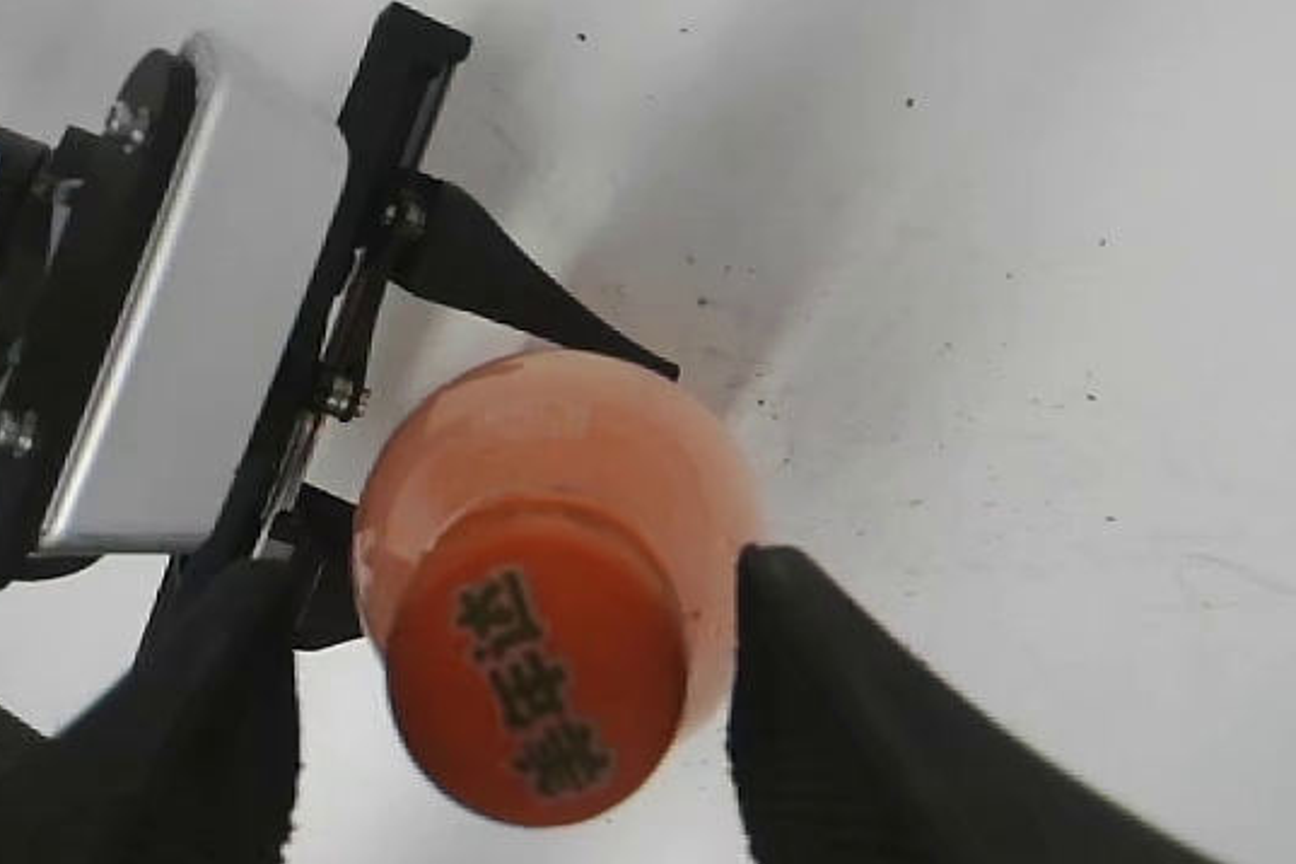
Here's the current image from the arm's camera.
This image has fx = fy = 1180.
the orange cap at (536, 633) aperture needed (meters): 0.03
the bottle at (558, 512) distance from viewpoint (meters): 0.12
